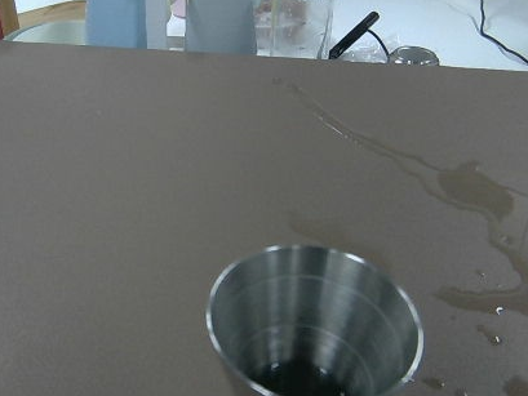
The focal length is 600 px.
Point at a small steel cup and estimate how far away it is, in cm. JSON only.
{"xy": [315, 334], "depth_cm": 15.7}
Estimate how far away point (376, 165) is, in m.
0.395
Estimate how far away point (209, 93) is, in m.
0.478
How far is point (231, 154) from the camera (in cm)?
40.5
